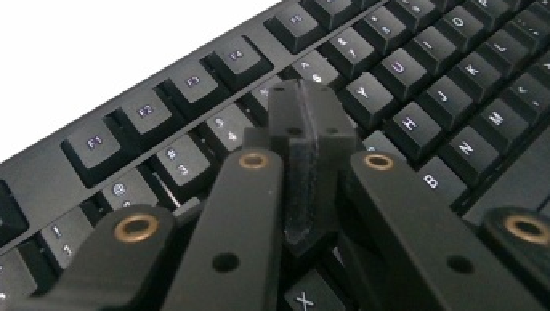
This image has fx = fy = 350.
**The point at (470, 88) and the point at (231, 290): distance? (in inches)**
5.0 inches

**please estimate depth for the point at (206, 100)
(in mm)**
120 millimeters

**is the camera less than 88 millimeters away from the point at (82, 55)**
no

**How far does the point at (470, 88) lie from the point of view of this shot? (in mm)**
135 millimeters

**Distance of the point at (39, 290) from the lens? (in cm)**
9.5 centimeters

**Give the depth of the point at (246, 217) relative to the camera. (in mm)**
63 millimeters

